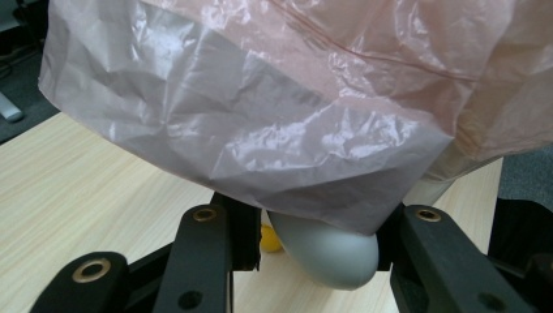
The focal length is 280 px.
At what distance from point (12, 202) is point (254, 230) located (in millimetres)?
410

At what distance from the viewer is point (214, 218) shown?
72mm

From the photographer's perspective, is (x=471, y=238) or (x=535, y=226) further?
(x=535, y=226)

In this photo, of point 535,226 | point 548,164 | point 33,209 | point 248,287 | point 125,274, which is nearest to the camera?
point 125,274

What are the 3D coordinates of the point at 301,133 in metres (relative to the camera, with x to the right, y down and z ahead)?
(0.006, -0.005, 0.061)

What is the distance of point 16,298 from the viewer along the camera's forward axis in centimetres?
27.1

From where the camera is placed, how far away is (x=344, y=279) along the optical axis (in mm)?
75

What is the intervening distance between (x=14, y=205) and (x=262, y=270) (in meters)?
0.311

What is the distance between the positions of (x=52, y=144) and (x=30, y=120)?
52.46 inches

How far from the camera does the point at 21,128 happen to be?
1.347m

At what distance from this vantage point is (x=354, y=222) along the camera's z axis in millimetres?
69

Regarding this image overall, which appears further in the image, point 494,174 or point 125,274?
point 494,174

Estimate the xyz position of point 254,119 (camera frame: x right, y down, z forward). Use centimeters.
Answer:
(-0.5, -0.8, 6.1)

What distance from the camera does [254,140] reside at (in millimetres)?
61

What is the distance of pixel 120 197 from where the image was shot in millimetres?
344

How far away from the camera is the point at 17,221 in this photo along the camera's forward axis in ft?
1.064

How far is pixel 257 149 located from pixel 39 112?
1826 millimetres
